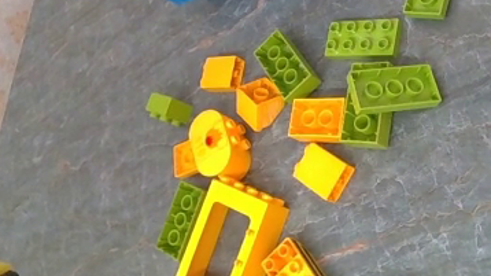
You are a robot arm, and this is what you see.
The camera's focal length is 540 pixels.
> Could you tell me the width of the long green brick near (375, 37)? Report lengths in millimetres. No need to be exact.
31
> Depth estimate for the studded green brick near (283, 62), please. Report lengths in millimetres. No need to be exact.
475
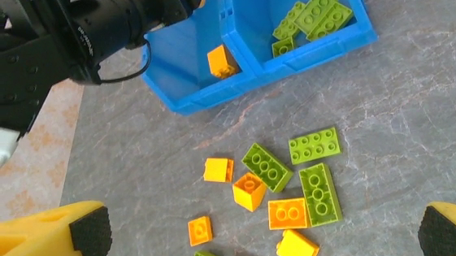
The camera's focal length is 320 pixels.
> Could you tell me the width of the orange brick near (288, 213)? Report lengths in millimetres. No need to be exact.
33
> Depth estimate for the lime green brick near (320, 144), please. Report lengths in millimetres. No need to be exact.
388
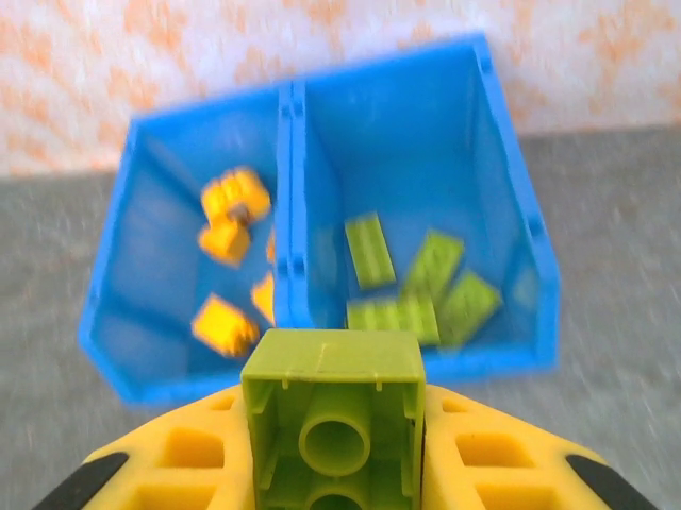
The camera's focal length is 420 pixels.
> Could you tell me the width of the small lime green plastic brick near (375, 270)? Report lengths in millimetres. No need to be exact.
31
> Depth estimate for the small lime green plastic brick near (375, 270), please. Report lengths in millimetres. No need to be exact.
355
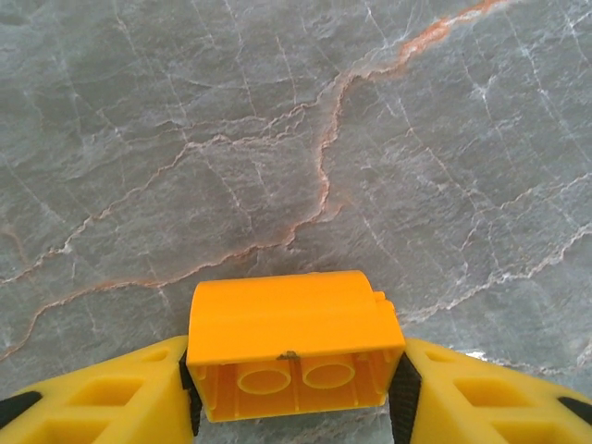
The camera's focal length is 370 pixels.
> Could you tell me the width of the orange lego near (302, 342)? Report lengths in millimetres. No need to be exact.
48
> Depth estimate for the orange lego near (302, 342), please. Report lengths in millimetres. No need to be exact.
80
